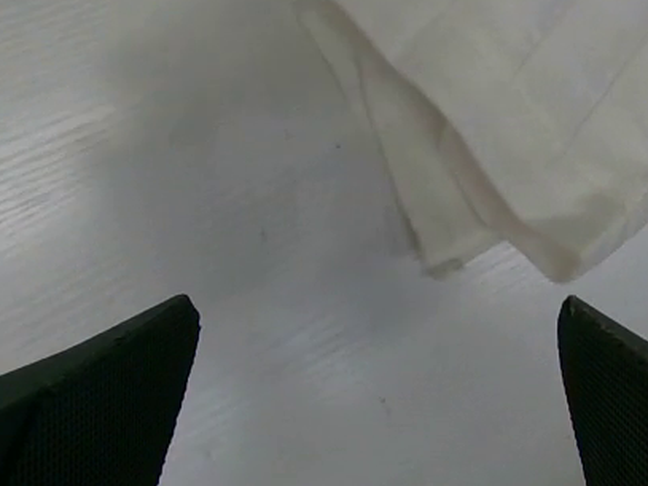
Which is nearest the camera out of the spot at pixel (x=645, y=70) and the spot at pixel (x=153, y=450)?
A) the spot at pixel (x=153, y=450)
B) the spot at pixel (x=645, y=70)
A
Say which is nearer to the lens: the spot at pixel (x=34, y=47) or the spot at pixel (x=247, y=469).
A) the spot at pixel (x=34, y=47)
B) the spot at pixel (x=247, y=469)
A
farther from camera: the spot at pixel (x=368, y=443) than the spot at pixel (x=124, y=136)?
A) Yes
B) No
A
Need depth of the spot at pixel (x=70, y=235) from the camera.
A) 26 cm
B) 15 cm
A
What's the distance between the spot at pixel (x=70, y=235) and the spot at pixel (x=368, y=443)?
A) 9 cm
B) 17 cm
B
